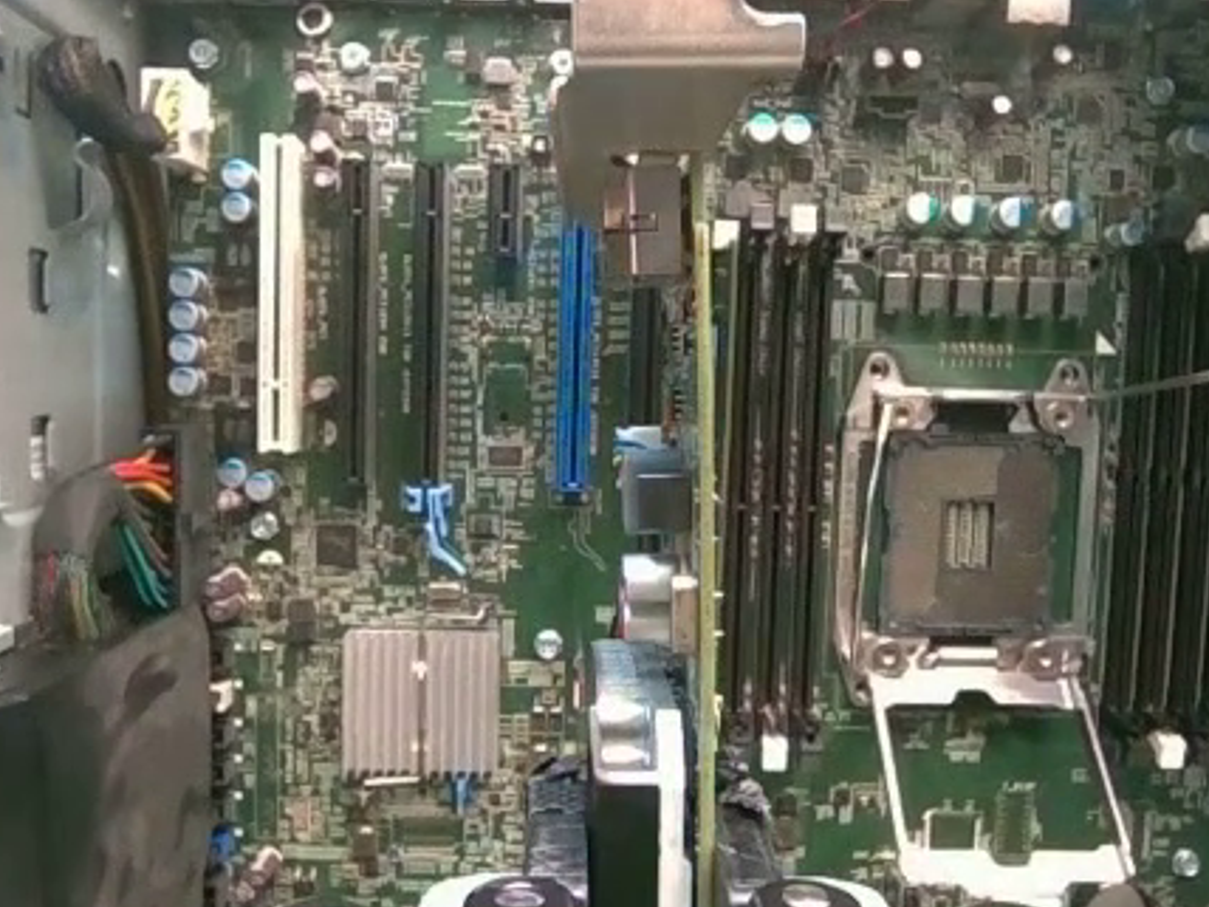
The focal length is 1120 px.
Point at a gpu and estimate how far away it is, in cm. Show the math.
Pixel: (645, 812)
Endpoints: (590, 878), (691, 876)
Size in pixels = sqrt((691 - 590)**2 + (878 - 876)**2) = 101 px
Actual size ~ 1.2 cm
Distance = focal length * actual size / size in pixels = 1120 * 1.2 / 101 = 13.3 cm
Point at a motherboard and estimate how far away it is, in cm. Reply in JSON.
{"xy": [478, 343], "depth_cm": 31.7}
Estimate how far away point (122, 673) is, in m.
0.244
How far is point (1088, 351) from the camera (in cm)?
32.1
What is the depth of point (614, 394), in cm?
31.7
